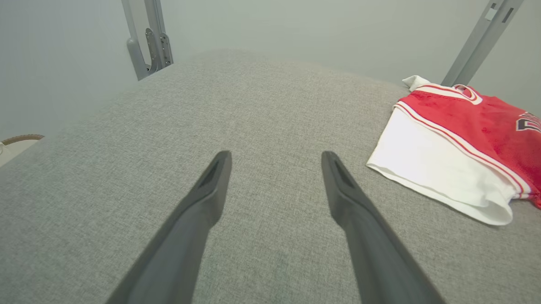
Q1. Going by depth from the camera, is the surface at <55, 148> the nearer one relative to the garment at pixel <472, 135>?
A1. yes

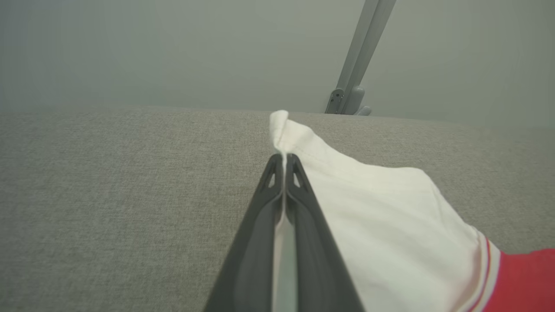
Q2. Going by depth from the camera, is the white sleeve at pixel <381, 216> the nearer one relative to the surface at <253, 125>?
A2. yes

